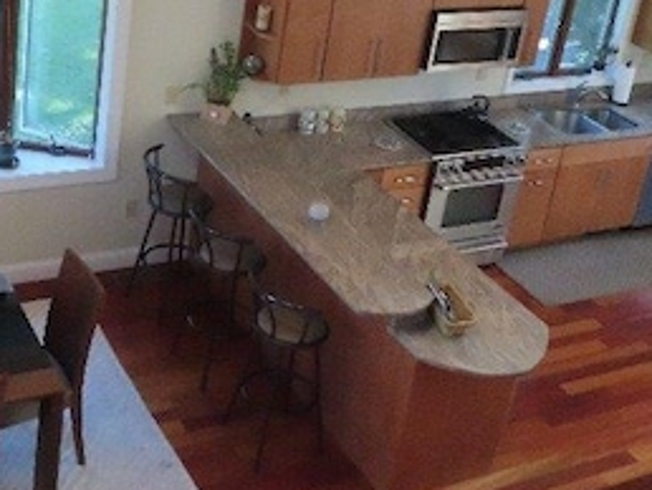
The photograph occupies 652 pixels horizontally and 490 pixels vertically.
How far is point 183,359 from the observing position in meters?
5.45

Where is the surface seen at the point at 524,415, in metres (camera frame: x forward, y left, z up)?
(5.38, -0.98, -0.83)

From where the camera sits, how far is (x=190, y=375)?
17.5ft

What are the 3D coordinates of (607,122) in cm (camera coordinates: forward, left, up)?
(697, -188, 83)

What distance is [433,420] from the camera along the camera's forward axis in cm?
459

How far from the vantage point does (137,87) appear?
570 cm

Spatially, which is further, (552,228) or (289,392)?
(552,228)

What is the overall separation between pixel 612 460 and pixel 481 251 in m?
1.77

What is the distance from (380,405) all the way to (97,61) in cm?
251

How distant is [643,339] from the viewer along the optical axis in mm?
6138

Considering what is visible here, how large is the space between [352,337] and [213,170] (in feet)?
5.01

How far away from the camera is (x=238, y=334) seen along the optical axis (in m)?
5.71

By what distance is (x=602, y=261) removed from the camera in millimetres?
6906

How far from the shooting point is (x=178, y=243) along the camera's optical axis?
235 inches

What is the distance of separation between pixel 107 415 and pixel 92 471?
0.37 meters

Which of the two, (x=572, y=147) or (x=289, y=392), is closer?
(x=289, y=392)

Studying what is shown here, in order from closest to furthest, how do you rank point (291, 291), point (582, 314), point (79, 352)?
point (79, 352), point (291, 291), point (582, 314)

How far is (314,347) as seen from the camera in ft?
15.3

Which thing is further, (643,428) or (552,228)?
(552,228)

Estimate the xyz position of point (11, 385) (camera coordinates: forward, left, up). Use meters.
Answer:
(3.97, 1.20, -0.53)

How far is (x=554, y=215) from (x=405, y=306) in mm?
2801

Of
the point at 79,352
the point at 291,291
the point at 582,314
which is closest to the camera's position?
the point at 79,352

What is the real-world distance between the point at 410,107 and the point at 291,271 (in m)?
1.82
